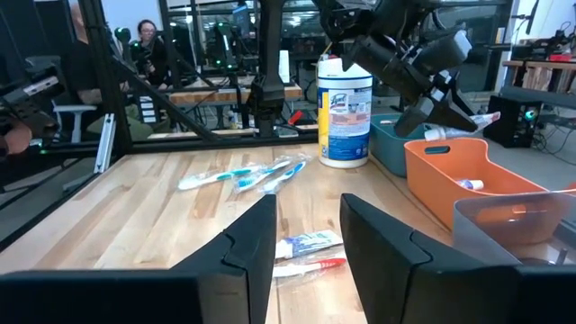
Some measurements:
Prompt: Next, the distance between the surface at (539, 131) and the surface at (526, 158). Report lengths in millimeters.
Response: Approx. 569mm.

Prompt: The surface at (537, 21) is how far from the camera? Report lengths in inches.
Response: Approx. 133.4in.

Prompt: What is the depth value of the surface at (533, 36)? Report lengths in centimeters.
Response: Approx. 345.4cm.

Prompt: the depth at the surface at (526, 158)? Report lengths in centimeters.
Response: Approx. 258.5cm.

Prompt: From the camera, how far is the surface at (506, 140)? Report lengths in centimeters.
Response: Approx. 287.6cm.

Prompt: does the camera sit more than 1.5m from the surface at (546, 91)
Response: Yes.

